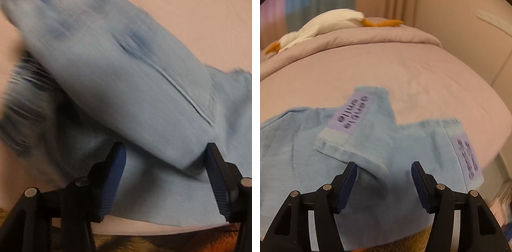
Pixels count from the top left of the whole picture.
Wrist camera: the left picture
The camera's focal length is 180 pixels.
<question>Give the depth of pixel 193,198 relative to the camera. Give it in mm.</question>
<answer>153 mm</answer>
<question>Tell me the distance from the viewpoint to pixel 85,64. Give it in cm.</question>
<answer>10.6 cm</answer>
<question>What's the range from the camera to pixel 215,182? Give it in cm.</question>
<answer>8.9 cm</answer>
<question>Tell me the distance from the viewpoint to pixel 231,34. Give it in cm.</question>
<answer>25.1 cm</answer>
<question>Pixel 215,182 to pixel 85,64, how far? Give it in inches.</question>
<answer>4.0 in</answer>
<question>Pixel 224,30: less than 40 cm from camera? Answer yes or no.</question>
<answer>Yes</answer>
